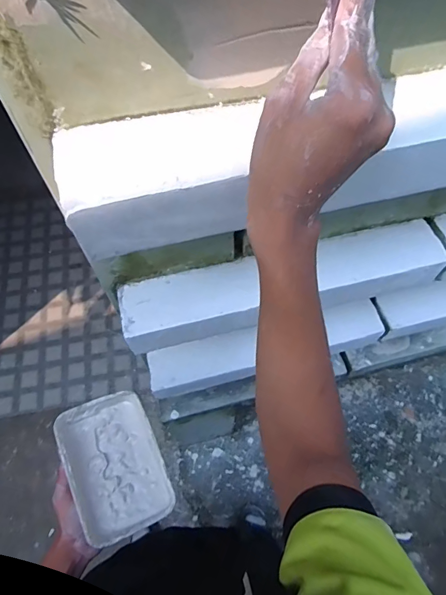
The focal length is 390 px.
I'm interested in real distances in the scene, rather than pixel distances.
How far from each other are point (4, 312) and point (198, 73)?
1797 mm

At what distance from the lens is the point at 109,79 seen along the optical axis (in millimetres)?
338

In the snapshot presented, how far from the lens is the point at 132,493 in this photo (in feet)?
1.68

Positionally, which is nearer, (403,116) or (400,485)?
(403,116)

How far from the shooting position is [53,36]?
295 millimetres

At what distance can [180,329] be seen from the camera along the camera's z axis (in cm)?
60.1

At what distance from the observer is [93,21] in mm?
294

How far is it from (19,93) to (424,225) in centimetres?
62.2

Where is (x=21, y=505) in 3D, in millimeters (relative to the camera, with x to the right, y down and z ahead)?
(-720, 743, 1398)

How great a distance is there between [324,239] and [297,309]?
38.2 centimetres

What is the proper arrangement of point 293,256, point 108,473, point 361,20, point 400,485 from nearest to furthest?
point 361,20 → point 293,256 → point 108,473 → point 400,485

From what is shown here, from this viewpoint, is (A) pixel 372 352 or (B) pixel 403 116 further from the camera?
(A) pixel 372 352

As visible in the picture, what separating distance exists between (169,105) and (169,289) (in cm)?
29.6

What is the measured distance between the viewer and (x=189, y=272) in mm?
625

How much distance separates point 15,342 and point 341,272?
5.174 ft

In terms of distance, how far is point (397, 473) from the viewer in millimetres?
1499

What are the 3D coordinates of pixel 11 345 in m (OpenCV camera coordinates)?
(-0.928, 0.212, 1.717)

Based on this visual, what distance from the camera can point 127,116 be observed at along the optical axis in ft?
1.21

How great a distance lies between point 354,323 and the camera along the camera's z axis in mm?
910

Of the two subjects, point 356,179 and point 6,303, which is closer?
point 356,179

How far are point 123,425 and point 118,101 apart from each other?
0.41m

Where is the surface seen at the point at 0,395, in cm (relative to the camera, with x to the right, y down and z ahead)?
(-91.3, 40.3, 160.7)

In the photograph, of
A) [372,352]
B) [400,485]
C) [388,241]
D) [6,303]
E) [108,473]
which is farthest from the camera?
[6,303]
